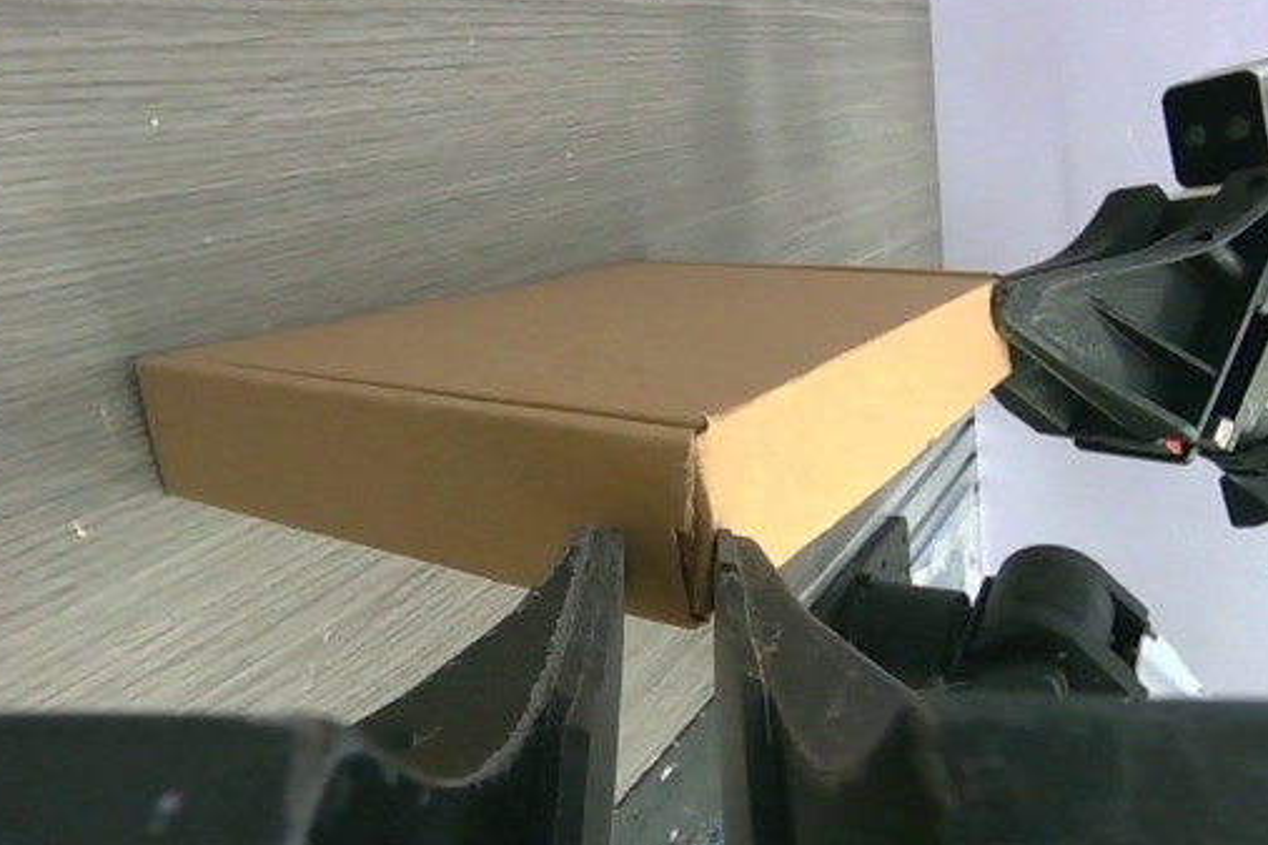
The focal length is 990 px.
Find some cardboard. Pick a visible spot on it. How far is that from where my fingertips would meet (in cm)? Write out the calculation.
Where the fingertips would meet: pixel (664, 549), depth: about 14.9 cm
Cardboard: pixel (670, 404), depth: about 15.3 cm
Ahead = object depth - fingertip depth = 15.3 - 14.9 = 0.4 cm
Right of the fingertips: about 0.1 cm
Down from the fingertips: about -2.2 cm
Straight-line distance = sqrt(ahead^2 + right^2 + down^2) = sqrt(0.4^2 + 0.1^2 + (-2.2)^2) = 2.2 cm
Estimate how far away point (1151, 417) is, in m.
0.32
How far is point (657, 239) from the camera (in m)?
0.38
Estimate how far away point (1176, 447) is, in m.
0.32
